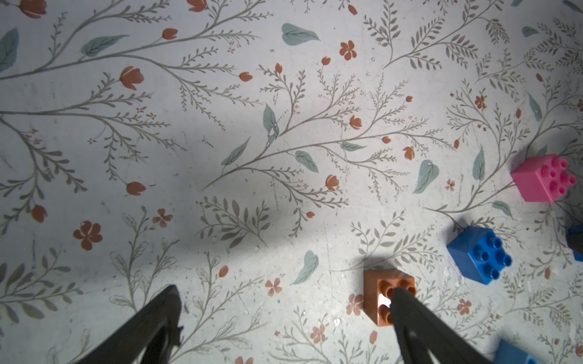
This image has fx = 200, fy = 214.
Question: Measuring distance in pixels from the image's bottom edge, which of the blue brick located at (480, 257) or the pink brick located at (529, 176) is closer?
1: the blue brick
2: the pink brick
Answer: 1

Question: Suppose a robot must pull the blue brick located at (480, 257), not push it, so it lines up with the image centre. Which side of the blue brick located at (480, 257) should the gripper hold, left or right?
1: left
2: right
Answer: 1

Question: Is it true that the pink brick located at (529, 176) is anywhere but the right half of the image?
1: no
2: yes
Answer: 1

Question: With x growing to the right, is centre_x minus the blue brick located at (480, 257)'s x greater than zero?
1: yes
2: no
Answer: 2

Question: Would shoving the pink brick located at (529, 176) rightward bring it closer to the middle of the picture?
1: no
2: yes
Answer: 1

